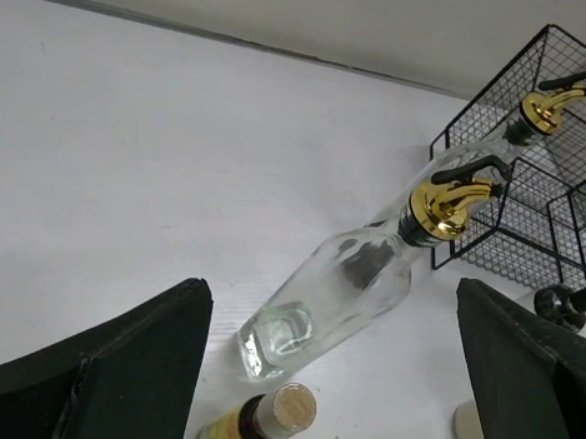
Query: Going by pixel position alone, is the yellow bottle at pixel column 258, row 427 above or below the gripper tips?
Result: Below.
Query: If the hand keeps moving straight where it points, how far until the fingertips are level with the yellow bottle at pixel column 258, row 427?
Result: 15 millimetres.
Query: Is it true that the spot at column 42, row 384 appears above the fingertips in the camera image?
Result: No.
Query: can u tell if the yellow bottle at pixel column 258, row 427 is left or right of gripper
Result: Left.
